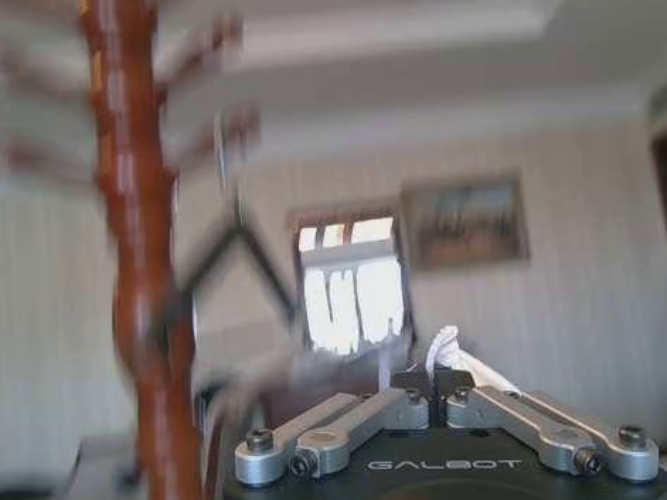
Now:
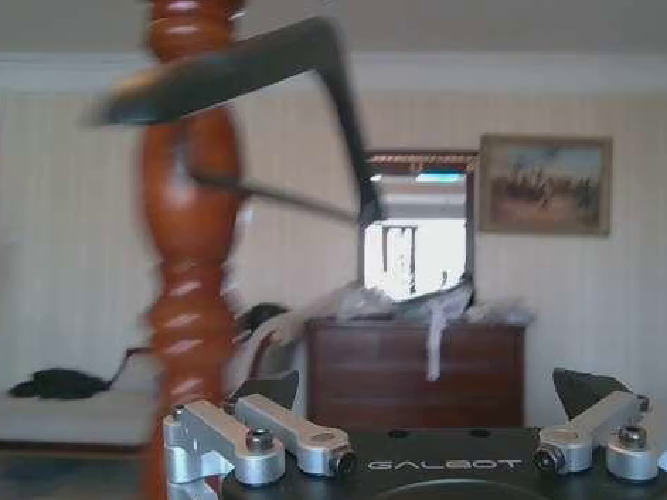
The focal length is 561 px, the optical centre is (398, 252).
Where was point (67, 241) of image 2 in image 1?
[1, 348]
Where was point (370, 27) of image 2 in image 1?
[280, 102]
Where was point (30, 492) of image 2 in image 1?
out of view
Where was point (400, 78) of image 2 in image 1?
[316, 142]
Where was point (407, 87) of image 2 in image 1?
[323, 149]
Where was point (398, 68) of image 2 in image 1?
[313, 133]
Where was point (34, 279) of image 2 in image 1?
out of view
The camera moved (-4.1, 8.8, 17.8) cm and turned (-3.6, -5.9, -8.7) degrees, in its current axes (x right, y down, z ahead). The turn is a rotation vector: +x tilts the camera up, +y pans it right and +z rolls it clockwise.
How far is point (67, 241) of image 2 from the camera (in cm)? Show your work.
Match in image 1: (1, 348)
Lens distortion: small
Without the rotation = (1, 348) rotated by (3.6, 5.9, 8.7) degrees = (77, 255)
Parallax in y = 255 - 241 = 14 px
Pixels from centre = 255 - 252 = 3 px
Depth = (focal length * move down - pixels from centre * move ahead) / parallax = (561 * 8.8 - 3 * 17.8) / 14 = (4936.8 - 53.4) / 14 = 4883.4 / 14 = 348.8 cm
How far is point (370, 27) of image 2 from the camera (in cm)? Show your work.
Match in image 1: (280, 102)
Lens distortion: small
Without the rotation = (280, 102) rotated by (3.6, 5.9, 8.7) degrees = (364, 54)
Parallax in y = 54 - 27 = 27 px
Pixels from centre = 54 - 252 = -198 px
Depth = (focal length * move down - pixels from centre * move ahead) / parallax = (561 * 8.8 - (-198) * 17.8) / 27 = (4936.8 - (-3524.4)) / 27 = 8461.2 / 27 = 313.4 cm
